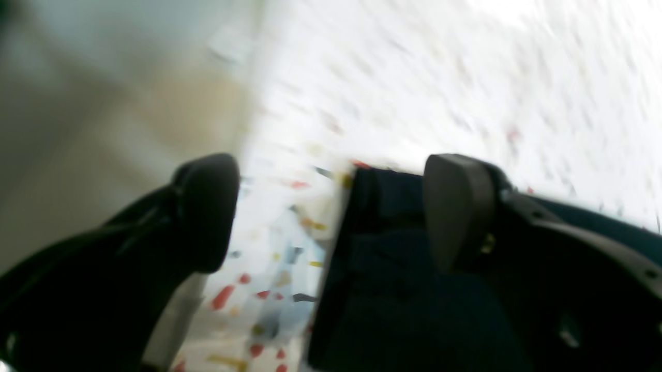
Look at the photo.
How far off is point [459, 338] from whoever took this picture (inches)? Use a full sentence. In this image, the depth of point [459, 338] is roughly 9.2 in.
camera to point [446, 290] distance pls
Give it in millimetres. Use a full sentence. The distance between the lens and point [446, 290] is 228 mm.
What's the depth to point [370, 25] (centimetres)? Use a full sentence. Point [370, 25] is at a depth of 23.3 cm.
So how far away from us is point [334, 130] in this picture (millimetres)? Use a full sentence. From the viewpoint of this photo, point [334, 130] is 229 mm away.
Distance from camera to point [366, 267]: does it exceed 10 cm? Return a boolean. true
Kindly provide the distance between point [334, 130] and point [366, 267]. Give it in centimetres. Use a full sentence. Point [334, 130] and point [366, 267] sit about 11.0 cm from each other.
